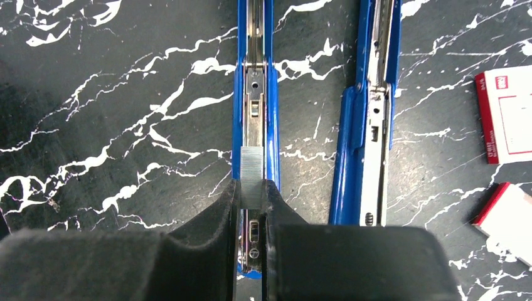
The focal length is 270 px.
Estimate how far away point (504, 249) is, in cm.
19.7
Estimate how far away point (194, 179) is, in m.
0.202
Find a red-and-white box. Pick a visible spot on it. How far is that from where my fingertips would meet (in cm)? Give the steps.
Where the fingertips would meet: at (252, 185), depth ≈ 14.9 cm
Red-and-white box: at (503, 84), depth ≈ 19.5 cm
Ahead = object depth - fingertip depth = 19.5 - 14.9 = 4.6 cm
Right of the fingertips ≈ 18.0 cm
Down from the fingertips ≈ -6.8 cm
Total distance = √(ahead² + right² + down²) = √(4.6² + 18.0² + (-6.8)²) = 19.8 cm
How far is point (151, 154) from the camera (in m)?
0.203
